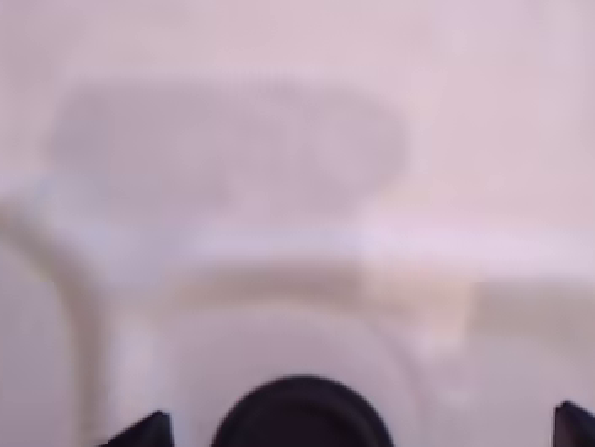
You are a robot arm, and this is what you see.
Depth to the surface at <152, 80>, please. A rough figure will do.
23cm.
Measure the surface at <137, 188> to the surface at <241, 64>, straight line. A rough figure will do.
5cm.
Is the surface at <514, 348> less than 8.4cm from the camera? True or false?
False.
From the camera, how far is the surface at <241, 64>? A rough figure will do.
23cm.
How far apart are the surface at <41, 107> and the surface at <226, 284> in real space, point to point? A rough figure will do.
8cm.
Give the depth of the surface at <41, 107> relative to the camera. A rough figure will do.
22cm.
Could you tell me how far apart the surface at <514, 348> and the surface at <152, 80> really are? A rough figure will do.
13cm.
